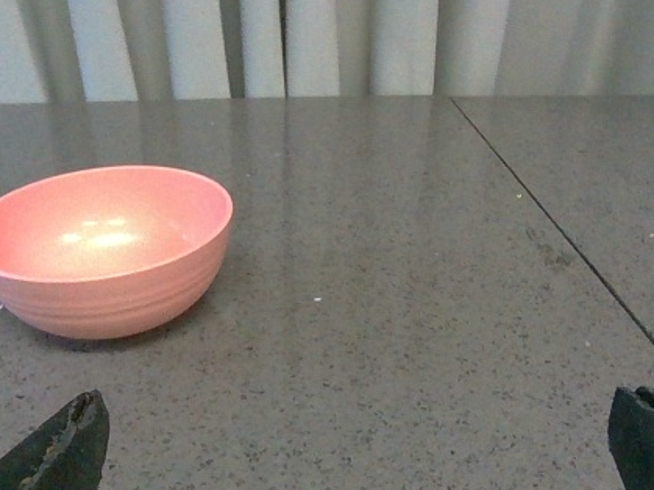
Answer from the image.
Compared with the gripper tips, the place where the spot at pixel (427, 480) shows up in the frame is lower.
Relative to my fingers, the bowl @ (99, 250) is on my left.
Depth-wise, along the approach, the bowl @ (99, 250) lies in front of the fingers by 26.4 cm.
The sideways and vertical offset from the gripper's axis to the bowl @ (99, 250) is 12.8 cm to the left and 11.7 cm down.
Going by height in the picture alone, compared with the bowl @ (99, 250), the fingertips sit lower.
